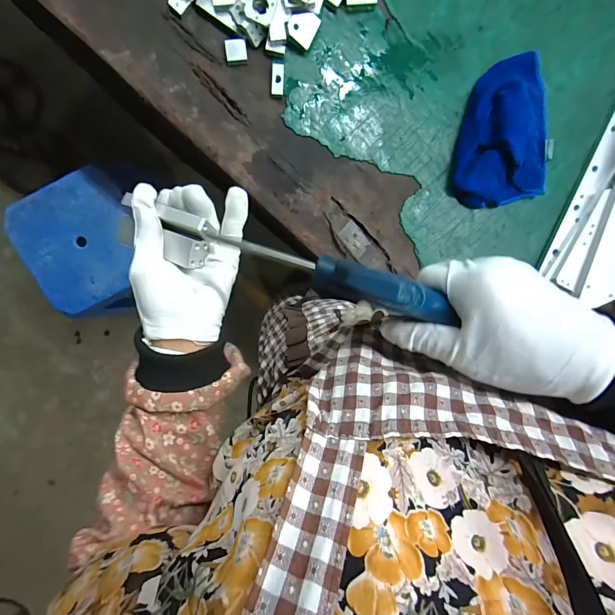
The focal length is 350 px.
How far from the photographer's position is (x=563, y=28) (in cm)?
45.9

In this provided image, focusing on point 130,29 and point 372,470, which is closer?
point 372,470

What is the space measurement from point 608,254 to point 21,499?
1.98m

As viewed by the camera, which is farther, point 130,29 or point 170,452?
point 130,29

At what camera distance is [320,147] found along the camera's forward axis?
0.47 metres

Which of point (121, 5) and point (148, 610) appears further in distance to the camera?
point (121, 5)

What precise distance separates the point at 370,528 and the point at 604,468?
12.6 cm

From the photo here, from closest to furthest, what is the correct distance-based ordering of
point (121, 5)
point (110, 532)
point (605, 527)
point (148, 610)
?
point (148, 610) < point (605, 527) < point (110, 532) < point (121, 5)

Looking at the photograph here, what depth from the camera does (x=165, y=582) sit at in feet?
0.51

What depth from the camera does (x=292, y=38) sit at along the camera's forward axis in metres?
0.44

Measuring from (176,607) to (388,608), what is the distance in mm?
90

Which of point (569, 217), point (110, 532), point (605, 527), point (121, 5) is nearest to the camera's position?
point (605, 527)

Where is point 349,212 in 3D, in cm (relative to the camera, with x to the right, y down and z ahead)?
(5.9, -13.3, 48.2)

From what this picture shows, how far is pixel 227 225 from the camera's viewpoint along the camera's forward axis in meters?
0.31

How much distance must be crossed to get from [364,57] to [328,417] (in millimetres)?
481

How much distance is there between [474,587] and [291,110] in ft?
1.67

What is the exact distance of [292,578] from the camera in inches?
5.45

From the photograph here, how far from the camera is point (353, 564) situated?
14.5 centimetres

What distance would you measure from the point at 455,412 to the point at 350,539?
90mm

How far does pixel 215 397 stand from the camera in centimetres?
28.2

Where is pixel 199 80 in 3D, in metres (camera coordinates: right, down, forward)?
(-0.140, -0.294, 0.446)

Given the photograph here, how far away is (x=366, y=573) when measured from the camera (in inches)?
5.57

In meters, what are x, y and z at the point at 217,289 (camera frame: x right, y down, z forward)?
(-0.077, -0.015, 0.294)
